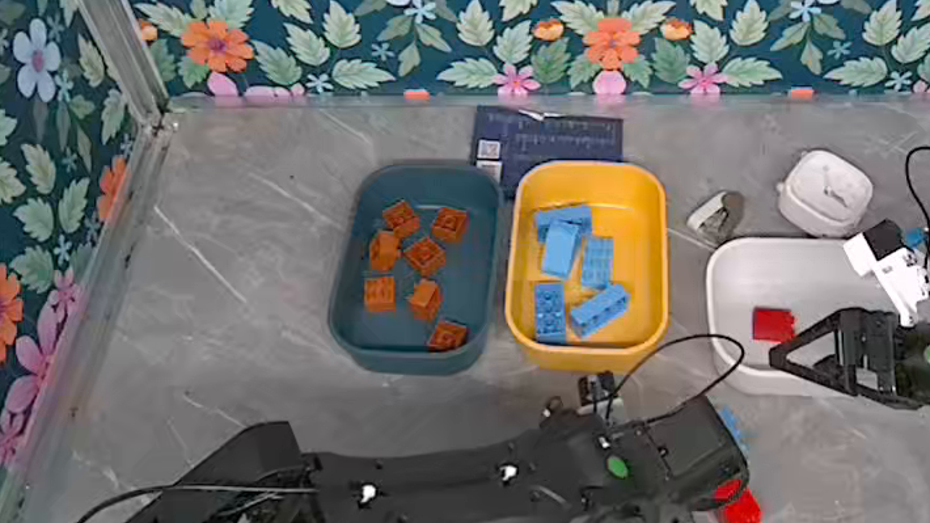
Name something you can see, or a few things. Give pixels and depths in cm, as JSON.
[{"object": "white round device", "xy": [824, 194], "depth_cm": 108.6}, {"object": "dark blue card", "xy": [508, 140], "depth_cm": 116.3}, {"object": "small grey clip", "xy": [717, 219], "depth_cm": 108.5}]
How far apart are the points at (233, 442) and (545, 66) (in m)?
0.806
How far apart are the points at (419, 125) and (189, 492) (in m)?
0.764
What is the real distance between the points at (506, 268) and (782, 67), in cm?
47.4
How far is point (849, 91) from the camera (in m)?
1.258
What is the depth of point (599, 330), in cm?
99.8
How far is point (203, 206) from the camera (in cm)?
112.1
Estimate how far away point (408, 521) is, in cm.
48.9
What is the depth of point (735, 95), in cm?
124.8
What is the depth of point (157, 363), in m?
0.991
